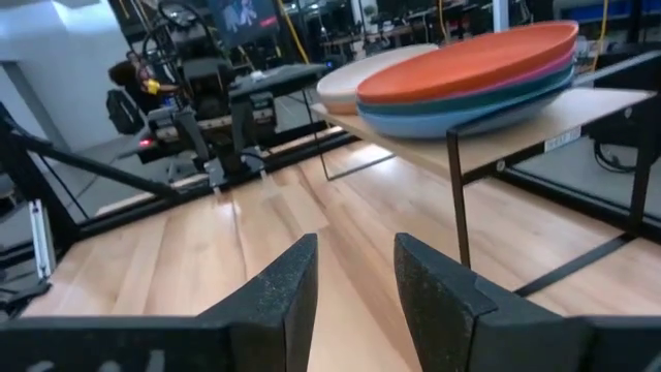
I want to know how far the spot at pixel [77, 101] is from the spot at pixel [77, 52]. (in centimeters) 60.0 centimeters.
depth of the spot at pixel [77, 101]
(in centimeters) 420.7 centimeters.
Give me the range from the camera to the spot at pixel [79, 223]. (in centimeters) 73.6 centimeters.
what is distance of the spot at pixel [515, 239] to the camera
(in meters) 0.382 meters.
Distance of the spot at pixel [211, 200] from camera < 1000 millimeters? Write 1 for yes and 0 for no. 1
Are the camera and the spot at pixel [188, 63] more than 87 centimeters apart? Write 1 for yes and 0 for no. 0
